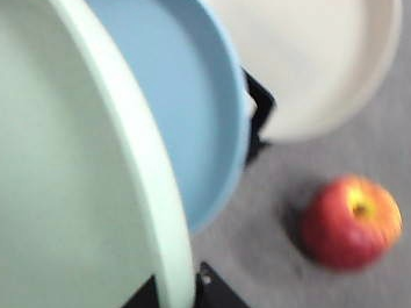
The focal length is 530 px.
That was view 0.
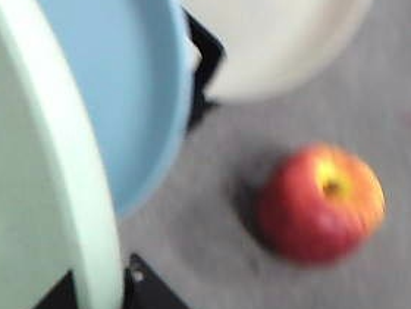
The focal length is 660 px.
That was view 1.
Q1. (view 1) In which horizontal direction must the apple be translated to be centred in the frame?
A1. left

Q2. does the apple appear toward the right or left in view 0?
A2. right

